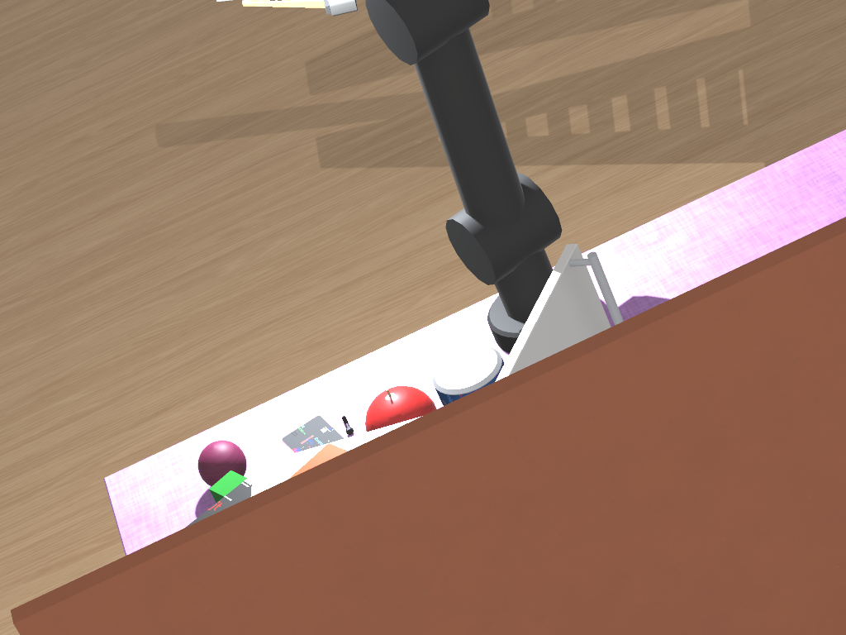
Operator: Give the depth of the ball at pixel (221, 461) relative to the camera. I need it in meters. Just the number.
Robot: 3.20
Operator: Which is further into the scene, the surface at (420, 595) or the surface at (488, 192)?
Robot: surface at (488, 192)
Operator: Which has the larger distance to the camera, the can at pixel (467, 372) or the surface at (778, 80)?
Robot: surface at (778, 80)
Operator: Which one is farther, camera-wise: the surface at (292, 581) or the surface at (509, 335)?
Robot: surface at (509, 335)
Operator: Report the point-to-point distance between the can at pixel (467, 372) and the ball at pixel (221, 461). I need it in meters. Just the number.
Robot: 0.30
Operator: Give the depth of the surface at (468, 132) relative to the camera. I need it in meters. Just the number.
Robot: 3.05
Operator: please estimate depth for the surface at (369, 408)
I need it in meters. Just the number.
Robot: 3.14
Operator: dist the surface at (420, 595) to the surface at (468, 132) (meters)? Just the number.
Robot: 0.79
